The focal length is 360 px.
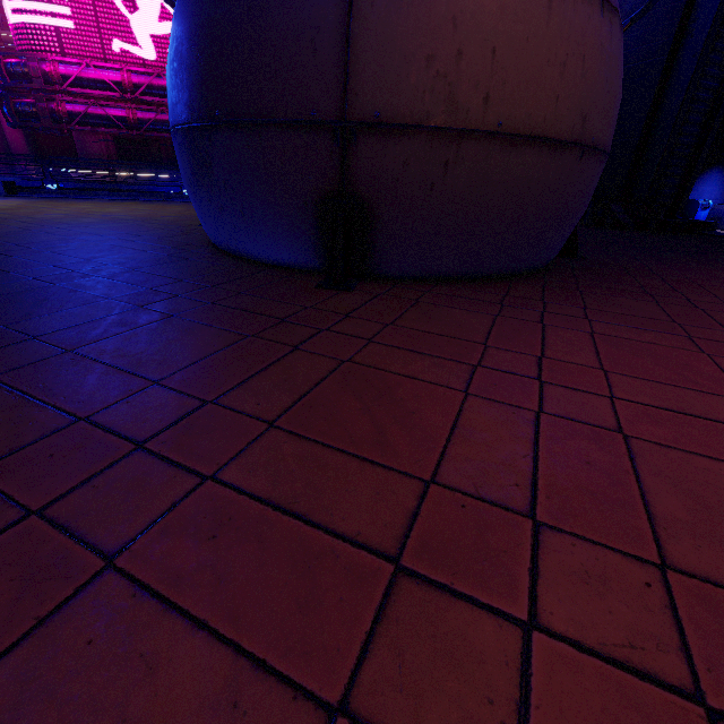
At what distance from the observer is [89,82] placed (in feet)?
96.8

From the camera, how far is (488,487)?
1.64 meters

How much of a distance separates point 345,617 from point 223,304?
3.16 m

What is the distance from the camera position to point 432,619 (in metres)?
1.13

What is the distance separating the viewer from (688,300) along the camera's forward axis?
4805 mm

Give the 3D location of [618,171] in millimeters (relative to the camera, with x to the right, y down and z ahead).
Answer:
(10507, -7816, 14844)

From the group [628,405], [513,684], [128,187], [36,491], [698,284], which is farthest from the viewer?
[128,187]

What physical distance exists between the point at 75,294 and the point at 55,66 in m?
39.6

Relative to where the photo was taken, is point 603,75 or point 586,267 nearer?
point 603,75

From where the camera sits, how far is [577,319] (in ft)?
12.6

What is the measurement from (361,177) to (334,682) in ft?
14.2

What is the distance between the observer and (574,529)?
4.79ft

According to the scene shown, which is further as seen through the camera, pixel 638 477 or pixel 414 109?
pixel 414 109

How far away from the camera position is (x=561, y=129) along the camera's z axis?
4270 mm

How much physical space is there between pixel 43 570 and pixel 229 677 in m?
0.75

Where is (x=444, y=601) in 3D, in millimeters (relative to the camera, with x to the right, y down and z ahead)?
(268, 782, 1183)

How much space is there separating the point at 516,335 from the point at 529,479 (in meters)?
1.92

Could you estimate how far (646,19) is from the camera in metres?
13.3

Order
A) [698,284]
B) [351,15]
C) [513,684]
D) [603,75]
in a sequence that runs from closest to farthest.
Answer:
[513,684] → [351,15] → [603,75] → [698,284]

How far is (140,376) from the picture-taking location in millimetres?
2334

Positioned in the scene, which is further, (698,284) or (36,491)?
(698,284)

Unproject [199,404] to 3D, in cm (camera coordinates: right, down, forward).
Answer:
(-94, 24, 209)

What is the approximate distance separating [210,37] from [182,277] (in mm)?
2745
